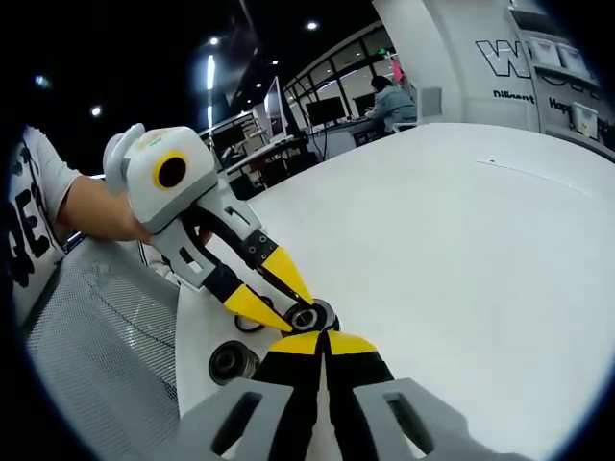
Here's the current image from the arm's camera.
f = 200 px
Estimate depth: point (x=317, y=241). No need to be exact.
26 cm

Next, the distance between point (x=218, y=91) and point (x=143, y=269). No need to be exact.
419 cm

Can you tell me which is farther away, point (x=143, y=269) or point (x=299, y=322)?
point (x=143, y=269)

Length of the straight line joining point (x=299, y=322) and point (x=430, y=231)? No need to be exact.
16 cm

Depth to point (x=292, y=145), please. No need to be exact.
72 cm

How much distance separates the camera from point (x=218, y=91)? No need to be exact.
284 cm

Say the depth of point (x=415, y=182). No need to be exact.
30 cm

Estimate depth: point (x=430, y=231). No need to be exact.
19 cm

